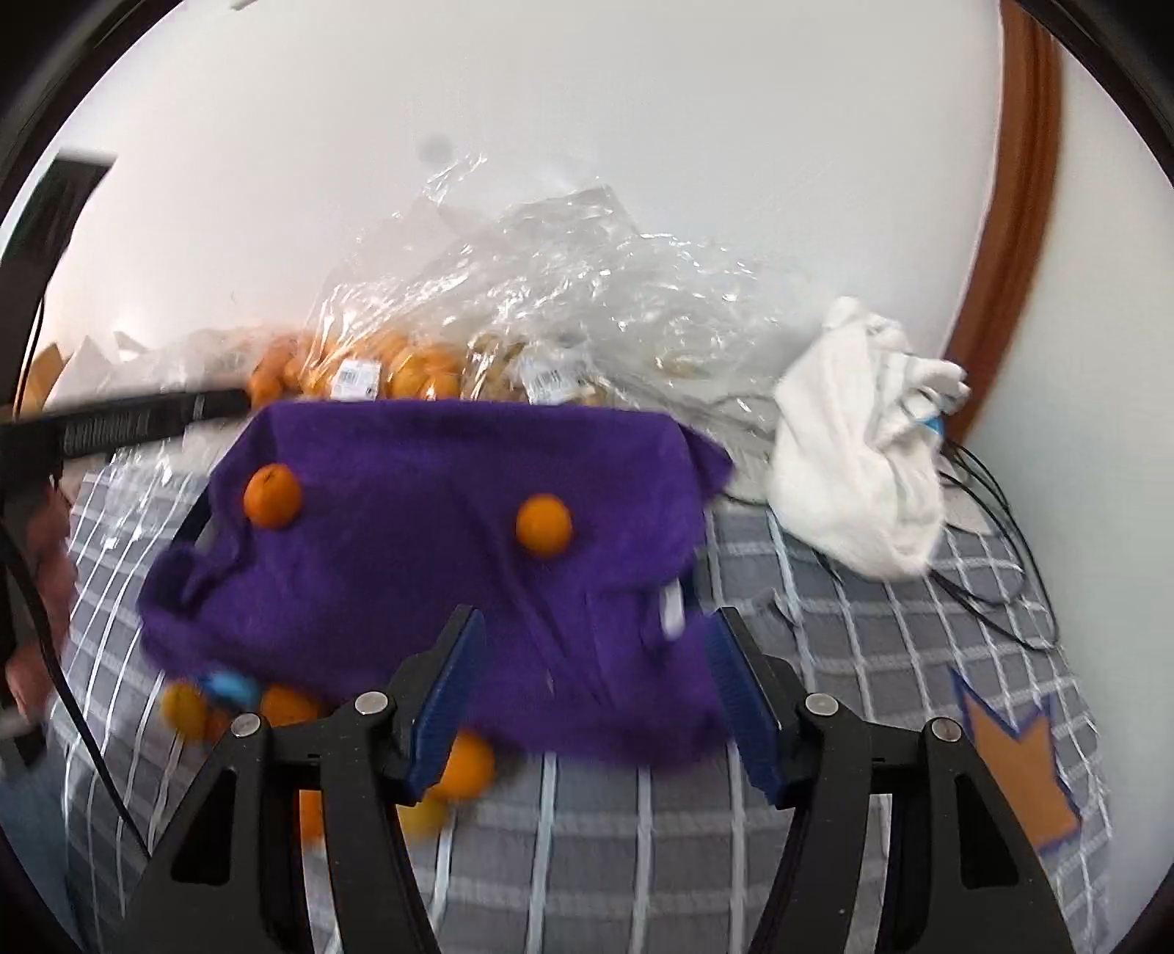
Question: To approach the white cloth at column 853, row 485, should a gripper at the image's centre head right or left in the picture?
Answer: right

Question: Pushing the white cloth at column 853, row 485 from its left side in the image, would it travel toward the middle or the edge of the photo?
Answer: the edge

